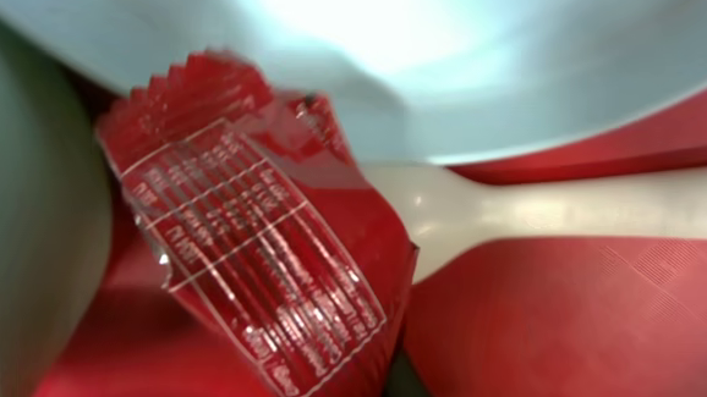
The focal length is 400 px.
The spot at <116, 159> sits 6 cm from the camera.
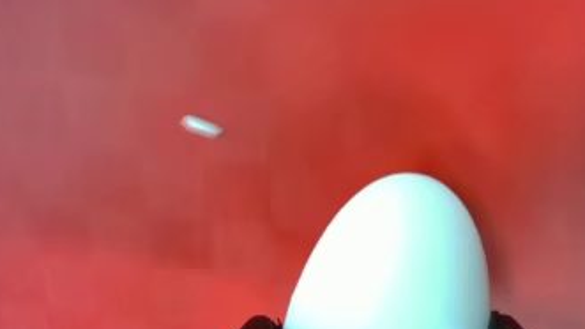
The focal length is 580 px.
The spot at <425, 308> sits 9 cm from the camera.
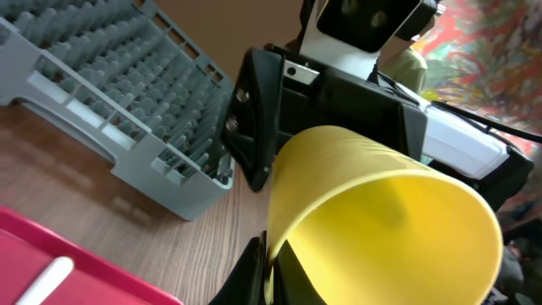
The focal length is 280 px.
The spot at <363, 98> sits 17 cm from the camera.
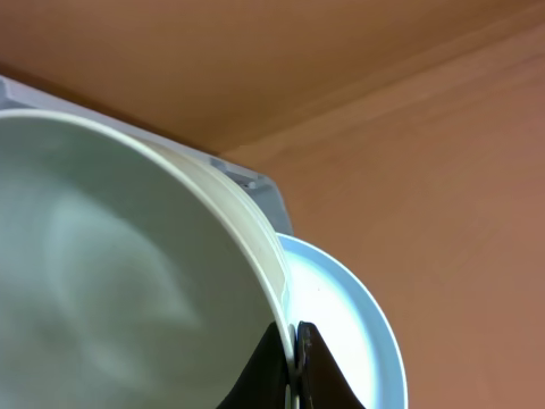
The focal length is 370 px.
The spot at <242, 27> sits 27 cm from the camera.
